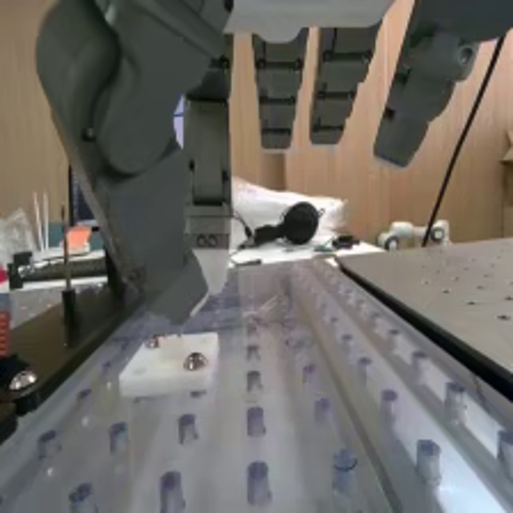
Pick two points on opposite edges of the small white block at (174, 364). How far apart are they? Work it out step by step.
Actual span ≈ 4.0 cm
Edges: (125, 368), (216, 362)
Apparent span = √((216 - 125)² + (368 - 362)²) = 91 px
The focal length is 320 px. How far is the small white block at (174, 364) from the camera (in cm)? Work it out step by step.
Depth = focal length · actual span / apparent span = 320 · 4.0 / 91 = 14.1 cm
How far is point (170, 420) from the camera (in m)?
0.115
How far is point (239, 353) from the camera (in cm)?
15.9
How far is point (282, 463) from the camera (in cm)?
9.2
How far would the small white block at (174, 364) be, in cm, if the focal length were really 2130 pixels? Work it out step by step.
Depth = focal length · actual span / apparent span = 2130 · 4.0 / 91 = 93.6 cm
